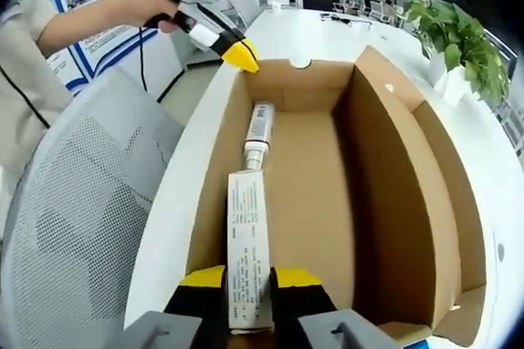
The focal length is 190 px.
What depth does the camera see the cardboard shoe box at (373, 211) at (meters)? Approx. 0.161 meters.
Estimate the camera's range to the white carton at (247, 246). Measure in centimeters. Approx. 12.1 centimeters.
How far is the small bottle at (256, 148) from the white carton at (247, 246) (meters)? Approx. 0.121 meters.
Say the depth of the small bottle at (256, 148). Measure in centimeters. Approx. 21.2 centimeters.
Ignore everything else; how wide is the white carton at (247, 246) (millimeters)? Approx. 27 millimeters.
